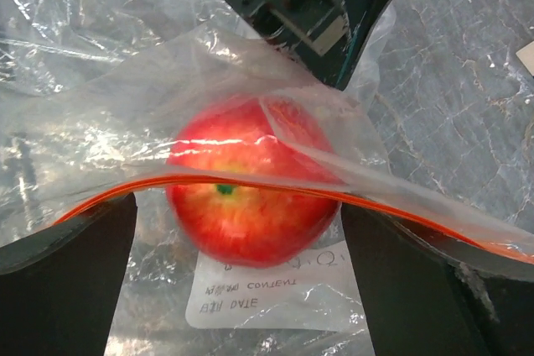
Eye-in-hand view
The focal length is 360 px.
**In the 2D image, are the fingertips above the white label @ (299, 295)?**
Yes.

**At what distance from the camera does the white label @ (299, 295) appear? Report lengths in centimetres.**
19 centimetres or so.

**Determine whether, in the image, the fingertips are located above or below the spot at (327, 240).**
In the image, the fingertips are above the spot at (327, 240).

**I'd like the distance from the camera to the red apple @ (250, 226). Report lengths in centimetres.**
Around 13 centimetres.

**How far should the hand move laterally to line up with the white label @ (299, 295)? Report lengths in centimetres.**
My estimate is 3 centimetres to the right.

